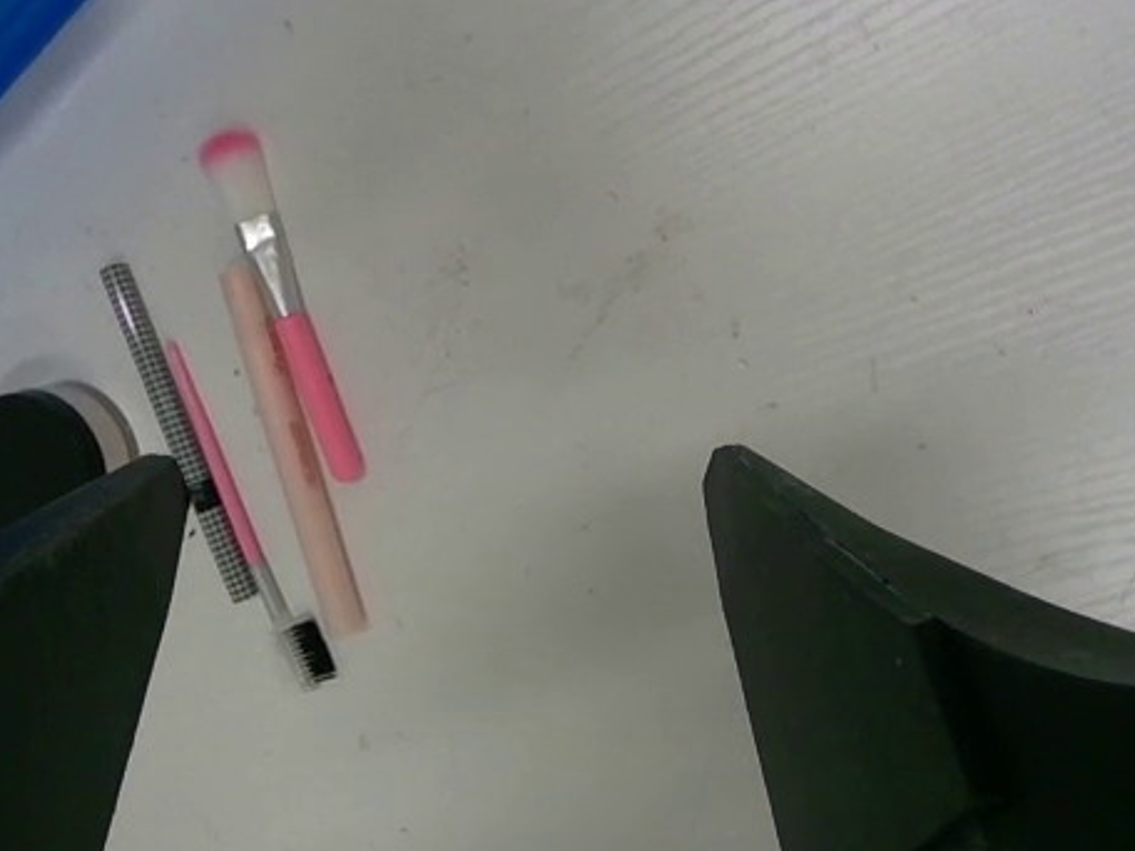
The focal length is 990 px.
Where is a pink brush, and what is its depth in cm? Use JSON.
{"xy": [232, 158], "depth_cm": 32.9}
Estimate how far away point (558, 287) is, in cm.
29.9
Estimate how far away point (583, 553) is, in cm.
30.8
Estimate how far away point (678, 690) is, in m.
0.303
